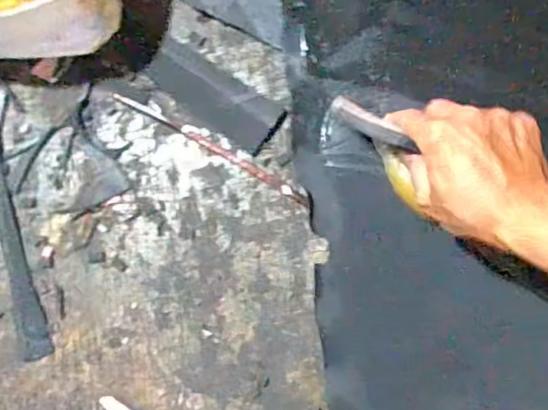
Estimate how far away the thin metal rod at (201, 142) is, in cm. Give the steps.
Endpoints: (115, 93), (308, 203)
Physical size: about 20.1 cm
Size in the image = sqrt((308 - 115)^2 + (203 - 93)^2) = 222 px
Focal length: about 540 px
Distance = focal length * physical size / size in the image = 540 * 20.1 / 222 = 48.9 cm
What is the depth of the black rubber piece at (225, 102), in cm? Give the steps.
Endpoints: (154, 58), (271, 131)
Physical size: about 12.5 cm
Size in the image = sqrt((271 - 154)^2 + (131 - 58)^2) = 138 px
Distance = focal length * physical size / size in the image = 540 * 12.5 / 138 = 48.9 cm
